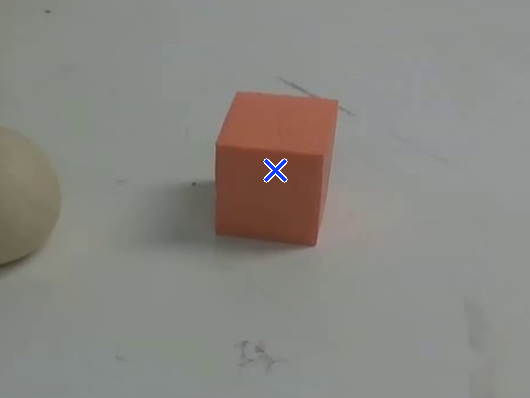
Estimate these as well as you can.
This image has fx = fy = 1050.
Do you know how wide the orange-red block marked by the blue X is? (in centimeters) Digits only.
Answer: 3.6
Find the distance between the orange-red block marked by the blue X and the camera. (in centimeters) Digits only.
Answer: 33.1
